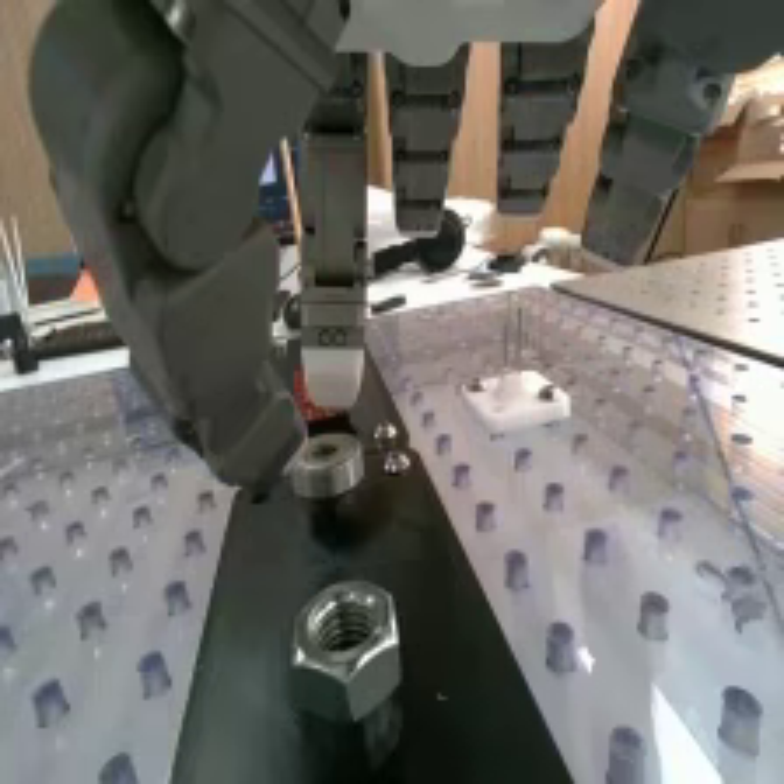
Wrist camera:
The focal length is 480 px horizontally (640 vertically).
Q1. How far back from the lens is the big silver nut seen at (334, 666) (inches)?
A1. 3.1 inches

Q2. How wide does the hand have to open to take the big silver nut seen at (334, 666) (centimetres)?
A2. 1.8 centimetres

